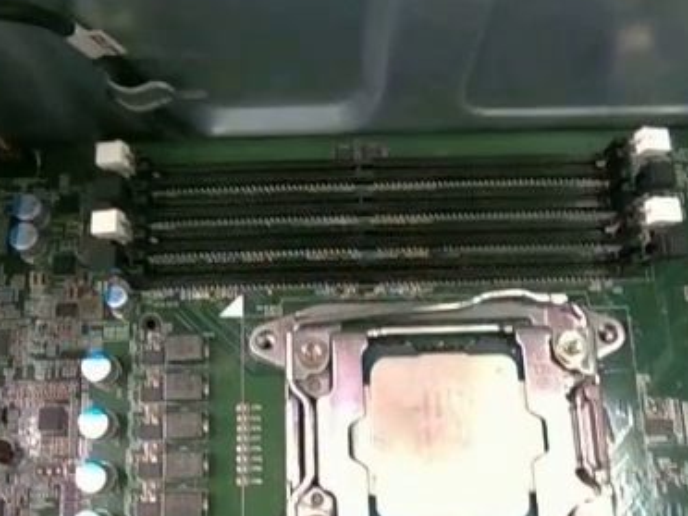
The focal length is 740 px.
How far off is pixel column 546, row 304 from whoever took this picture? 8 inches.
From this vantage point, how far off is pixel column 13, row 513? 7 inches.
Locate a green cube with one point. Can't see any green cube.
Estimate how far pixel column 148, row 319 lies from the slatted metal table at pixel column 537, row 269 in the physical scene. No slatted metal table in view.
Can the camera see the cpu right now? Yep.
